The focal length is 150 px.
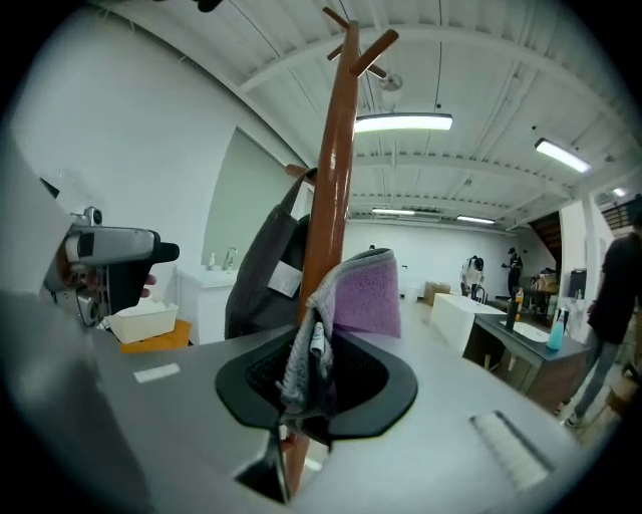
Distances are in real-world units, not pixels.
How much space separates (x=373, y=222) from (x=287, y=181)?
120.82 inches

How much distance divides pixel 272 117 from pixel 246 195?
1.055 m

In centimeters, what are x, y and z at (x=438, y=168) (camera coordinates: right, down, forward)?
(188.7, -133.5, 189.1)

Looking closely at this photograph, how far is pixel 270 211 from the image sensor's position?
205.8cm

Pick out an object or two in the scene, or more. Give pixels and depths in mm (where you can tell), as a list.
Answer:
- cloth [365, 297]
- pole [331, 201]: 118 mm

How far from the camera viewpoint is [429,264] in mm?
3784

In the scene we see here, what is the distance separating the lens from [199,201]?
3.736 feet

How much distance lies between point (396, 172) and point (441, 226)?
2.414 m

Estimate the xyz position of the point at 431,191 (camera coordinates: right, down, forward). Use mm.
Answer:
(2483, -1346, 2837)

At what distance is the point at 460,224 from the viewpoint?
335.9 centimetres

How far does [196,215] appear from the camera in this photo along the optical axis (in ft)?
3.724

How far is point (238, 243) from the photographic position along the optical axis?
162.3 cm

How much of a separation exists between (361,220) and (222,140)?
4.124m

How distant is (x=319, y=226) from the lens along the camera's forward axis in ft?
0.390

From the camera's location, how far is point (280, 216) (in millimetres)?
134

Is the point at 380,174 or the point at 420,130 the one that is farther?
the point at 380,174

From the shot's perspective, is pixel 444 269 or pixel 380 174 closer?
pixel 380 174

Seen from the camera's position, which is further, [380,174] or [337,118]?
[380,174]
